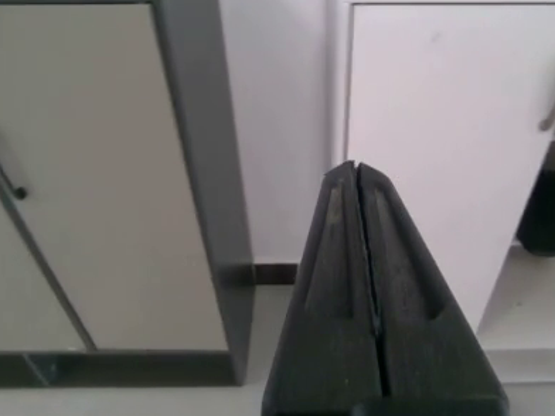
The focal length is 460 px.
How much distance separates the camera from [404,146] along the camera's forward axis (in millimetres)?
526

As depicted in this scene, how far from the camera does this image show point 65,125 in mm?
536

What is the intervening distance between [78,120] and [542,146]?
1.725ft

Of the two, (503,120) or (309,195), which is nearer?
(503,120)

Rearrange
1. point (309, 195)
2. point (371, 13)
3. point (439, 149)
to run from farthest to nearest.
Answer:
1. point (309, 195)
2. point (439, 149)
3. point (371, 13)

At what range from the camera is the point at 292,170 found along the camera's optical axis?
2.980 ft

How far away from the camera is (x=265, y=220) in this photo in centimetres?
100.5

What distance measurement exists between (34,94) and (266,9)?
0.355 metres

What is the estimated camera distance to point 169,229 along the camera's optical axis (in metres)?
0.640

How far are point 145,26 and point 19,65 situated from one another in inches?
5.68

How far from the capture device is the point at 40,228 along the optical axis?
657mm

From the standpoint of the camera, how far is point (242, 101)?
0.812 meters

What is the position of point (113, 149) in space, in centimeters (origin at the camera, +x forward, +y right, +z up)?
(55.3, -18.7, 6.8)

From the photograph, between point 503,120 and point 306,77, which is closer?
point 503,120

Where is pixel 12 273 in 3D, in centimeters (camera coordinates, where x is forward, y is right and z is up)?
(72.7, -39.1, -9.7)

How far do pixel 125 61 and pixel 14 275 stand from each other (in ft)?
1.392

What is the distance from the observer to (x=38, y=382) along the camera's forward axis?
98.2 cm

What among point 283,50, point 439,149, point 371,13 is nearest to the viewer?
point 371,13

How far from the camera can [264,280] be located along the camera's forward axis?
1.130 m

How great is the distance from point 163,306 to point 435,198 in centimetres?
45.3

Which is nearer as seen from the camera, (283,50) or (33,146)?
(33,146)

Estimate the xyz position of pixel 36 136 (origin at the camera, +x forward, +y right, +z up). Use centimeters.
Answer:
(55.1, -27.2, 8.1)

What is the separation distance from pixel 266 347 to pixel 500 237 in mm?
576
